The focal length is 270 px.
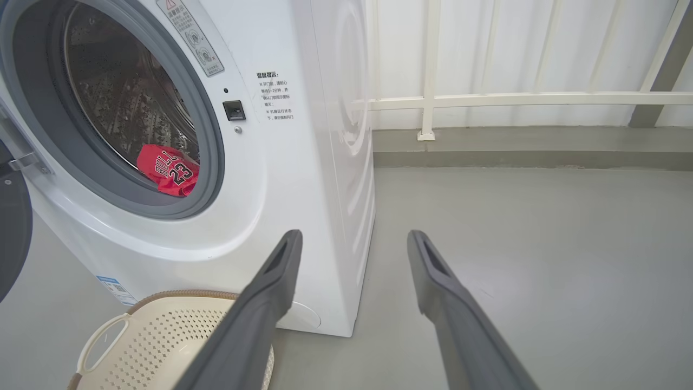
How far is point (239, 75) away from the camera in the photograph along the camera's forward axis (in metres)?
0.266

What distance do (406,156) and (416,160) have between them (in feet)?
0.137

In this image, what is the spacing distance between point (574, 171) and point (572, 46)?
45.4 cm

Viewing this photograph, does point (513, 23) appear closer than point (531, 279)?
No

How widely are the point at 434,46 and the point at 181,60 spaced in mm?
943

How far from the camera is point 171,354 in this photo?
0.543m

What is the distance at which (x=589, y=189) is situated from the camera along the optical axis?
2.768 feet

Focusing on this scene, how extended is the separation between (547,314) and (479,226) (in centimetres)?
29.6

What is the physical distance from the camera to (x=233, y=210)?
387 mm

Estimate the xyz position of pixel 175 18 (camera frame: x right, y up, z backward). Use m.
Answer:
(-0.166, 0.193, -0.248)

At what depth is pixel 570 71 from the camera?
95.0 centimetres

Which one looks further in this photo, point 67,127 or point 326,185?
point 67,127

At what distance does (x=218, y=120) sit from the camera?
0.306 metres

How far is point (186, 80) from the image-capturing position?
280 millimetres

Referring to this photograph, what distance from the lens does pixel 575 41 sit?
2.951 ft

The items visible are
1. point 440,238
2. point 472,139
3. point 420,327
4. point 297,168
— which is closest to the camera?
point 297,168

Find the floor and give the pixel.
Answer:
[541,243]

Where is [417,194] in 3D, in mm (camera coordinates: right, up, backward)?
(249, 82, -934)
